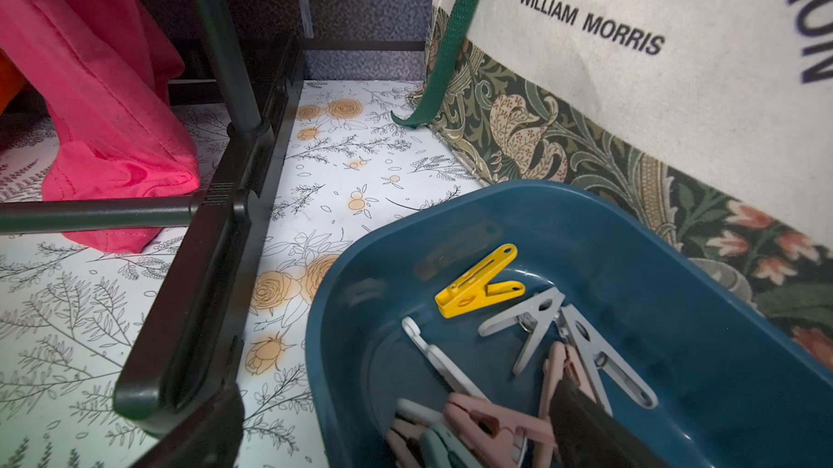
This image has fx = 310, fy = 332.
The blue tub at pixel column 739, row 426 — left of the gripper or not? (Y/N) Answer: N.
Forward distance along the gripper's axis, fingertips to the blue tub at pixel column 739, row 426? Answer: 0.6 in ahead.
